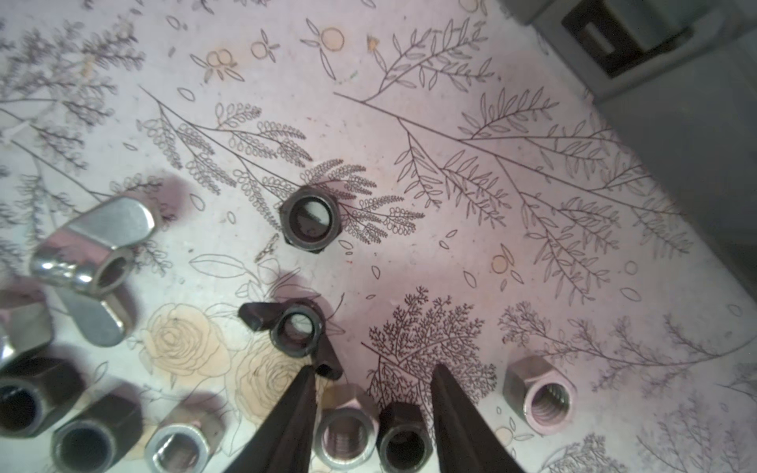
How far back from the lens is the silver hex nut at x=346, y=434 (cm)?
10.3 cm or so.
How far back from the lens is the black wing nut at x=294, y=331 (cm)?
10.6 cm or so.
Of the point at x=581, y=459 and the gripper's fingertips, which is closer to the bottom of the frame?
The point at x=581, y=459 is nearer the bottom of the frame than the gripper's fingertips.
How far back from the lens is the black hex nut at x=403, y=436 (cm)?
10.6 cm or so.
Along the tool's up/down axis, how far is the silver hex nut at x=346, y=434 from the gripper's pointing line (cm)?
2.5 cm down relative to the gripper axis.
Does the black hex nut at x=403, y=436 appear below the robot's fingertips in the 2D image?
Yes.
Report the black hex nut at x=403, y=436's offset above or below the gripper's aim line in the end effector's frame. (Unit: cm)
A correction of 2.9 cm down.
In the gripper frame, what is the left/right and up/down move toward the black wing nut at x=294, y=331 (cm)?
Translate 3.1 cm left and 0.6 cm up.
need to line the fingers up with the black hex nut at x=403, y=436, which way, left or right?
Right, no doubt.
